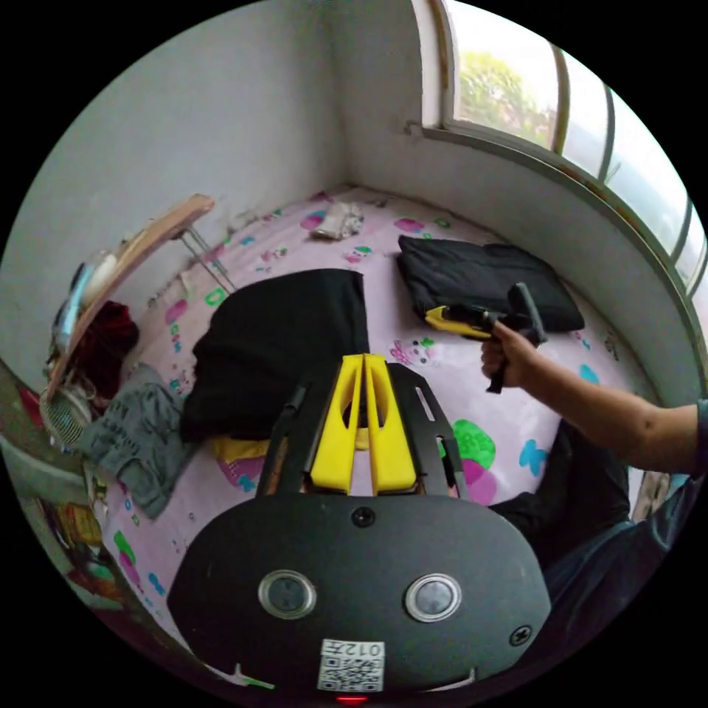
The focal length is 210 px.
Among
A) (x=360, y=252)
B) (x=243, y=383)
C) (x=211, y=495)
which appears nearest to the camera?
(x=243, y=383)

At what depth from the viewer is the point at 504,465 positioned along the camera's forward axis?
0.386 m

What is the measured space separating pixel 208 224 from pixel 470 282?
1.274 metres

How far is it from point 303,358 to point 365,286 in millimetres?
474

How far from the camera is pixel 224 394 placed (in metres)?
0.278

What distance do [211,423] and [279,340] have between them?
0.574ft

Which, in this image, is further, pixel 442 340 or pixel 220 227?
pixel 220 227

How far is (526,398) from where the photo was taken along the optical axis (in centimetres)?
45.5

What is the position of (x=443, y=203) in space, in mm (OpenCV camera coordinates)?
(475, -858, 885)

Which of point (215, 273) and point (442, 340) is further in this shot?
point (215, 273)

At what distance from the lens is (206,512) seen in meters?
0.360

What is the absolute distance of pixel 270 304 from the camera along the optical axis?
0.336m

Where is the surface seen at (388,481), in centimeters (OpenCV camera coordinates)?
(1.0, 4.0, 6.1)

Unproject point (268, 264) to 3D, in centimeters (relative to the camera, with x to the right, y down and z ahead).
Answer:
(-38.0, -40.9, 78.7)

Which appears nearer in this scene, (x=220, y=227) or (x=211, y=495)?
(x=211, y=495)

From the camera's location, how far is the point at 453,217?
0.907 metres

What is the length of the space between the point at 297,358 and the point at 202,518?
531 millimetres

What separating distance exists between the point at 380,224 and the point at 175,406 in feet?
3.576

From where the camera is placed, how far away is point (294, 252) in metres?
0.808

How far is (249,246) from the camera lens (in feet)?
2.876

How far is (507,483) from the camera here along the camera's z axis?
0.364 m

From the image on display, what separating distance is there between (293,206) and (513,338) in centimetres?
137.9

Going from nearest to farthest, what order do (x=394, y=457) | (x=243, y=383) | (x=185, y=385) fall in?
(x=394, y=457) < (x=243, y=383) < (x=185, y=385)
